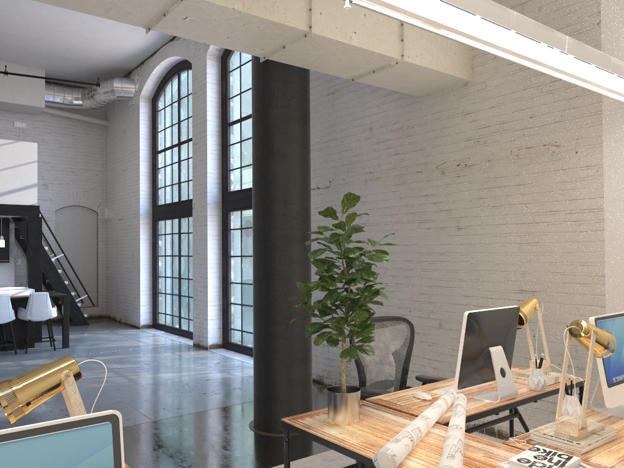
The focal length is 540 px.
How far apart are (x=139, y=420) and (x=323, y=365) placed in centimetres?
215

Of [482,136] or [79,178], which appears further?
[79,178]

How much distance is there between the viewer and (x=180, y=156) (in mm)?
10216

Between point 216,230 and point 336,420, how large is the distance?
6.51m

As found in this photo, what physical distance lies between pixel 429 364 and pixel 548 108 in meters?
2.43

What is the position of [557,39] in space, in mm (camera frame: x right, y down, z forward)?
(1094, -906, 2410)

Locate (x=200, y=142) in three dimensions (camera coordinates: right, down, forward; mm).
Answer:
(-1815, -1623, 8818)

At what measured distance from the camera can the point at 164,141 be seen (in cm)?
1081

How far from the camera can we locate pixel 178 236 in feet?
33.4

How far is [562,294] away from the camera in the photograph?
4.01 m

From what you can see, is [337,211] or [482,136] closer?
[482,136]

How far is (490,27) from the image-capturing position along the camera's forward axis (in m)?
2.22

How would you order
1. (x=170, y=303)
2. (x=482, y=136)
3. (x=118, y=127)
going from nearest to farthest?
1. (x=482, y=136)
2. (x=170, y=303)
3. (x=118, y=127)

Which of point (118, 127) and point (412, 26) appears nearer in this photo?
point (412, 26)

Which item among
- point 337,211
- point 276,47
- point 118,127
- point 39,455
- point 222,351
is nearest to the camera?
point 39,455

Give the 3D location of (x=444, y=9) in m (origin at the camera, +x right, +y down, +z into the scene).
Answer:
(0.50, -0.88, 2.04)

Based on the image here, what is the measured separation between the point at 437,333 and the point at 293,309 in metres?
1.37

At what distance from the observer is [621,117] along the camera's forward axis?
3684 mm

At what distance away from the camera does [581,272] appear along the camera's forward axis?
3899mm

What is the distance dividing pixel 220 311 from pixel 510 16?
7.22m

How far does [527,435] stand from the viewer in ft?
7.65

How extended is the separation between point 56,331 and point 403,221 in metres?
8.36

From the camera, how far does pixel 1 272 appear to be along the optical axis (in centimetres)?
1117
